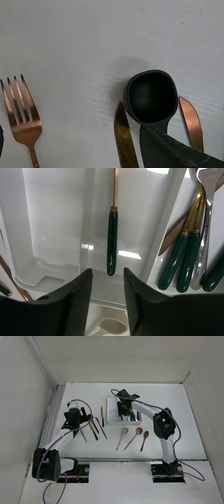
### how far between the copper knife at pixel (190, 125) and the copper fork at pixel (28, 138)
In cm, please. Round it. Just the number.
15

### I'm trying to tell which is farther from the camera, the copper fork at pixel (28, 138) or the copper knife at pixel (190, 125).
copper knife

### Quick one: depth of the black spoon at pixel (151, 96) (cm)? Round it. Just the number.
24

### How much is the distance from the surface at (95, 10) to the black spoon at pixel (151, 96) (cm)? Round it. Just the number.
10

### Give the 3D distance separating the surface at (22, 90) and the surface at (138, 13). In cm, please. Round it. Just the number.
14

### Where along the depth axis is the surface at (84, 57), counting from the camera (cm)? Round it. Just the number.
24

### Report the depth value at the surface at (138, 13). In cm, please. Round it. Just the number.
26

